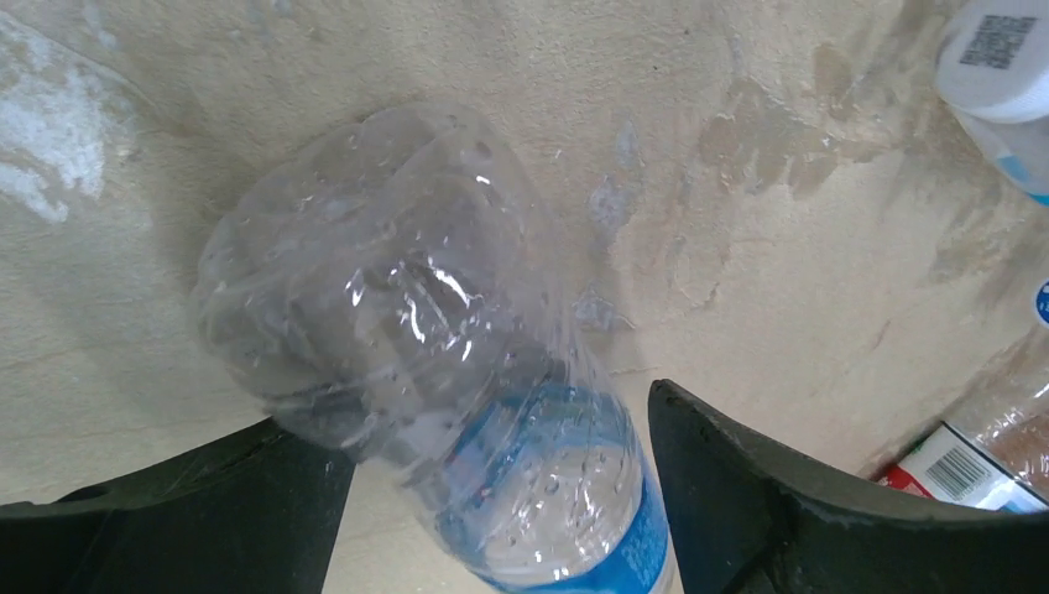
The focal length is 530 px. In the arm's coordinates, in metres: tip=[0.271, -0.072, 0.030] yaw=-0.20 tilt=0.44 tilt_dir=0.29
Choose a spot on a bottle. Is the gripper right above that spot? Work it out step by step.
Bottle: pixel (380, 303)
Where the gripper would land: (505, 388)
Offset right in the image ≈ -0.029 m
Offset up in the image ≈ 0.049 m
Image right, in the arm's axes = (cos(yaw), sin(yaw)) = (cos(-0.20), sin(-0.20)) = (0.980, -0.199)
Image up, in the arm's axes = (-sin(yaw), cos(yaw)) = (0.199, 0.980)
Move = offset right · image right + offset up · image up = -0.029 · (0.980, -0.199) + 0.049 · (0.199, 0.980) = (-0.019, 0.054) m
New position = tip + move = (0.271, -0.072) + (-0.019, 0.054) = (0.252, -0.018) m
Length of the move = √((-0.019)² + 0.054²) = 0.057 m
Lined up (within 0.02 m)? 0.057 ≥ 0.02, so no
